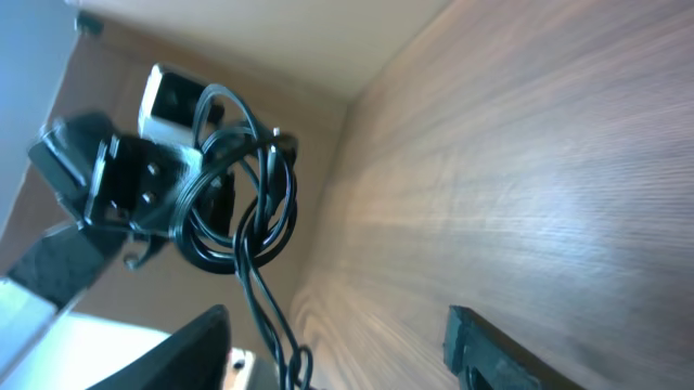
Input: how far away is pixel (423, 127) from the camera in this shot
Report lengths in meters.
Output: The depth is 0.534 meters.
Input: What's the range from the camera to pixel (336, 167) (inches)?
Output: It's about 38.3 inches away.
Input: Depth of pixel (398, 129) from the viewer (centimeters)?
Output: Depth: 62.8 centimeters.
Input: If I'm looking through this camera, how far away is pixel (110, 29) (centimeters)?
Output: That's 92.0 centimeters.
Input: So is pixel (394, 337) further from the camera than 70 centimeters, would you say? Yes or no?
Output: no
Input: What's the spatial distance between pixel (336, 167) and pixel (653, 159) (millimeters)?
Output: Best guess: 790 millimeters.
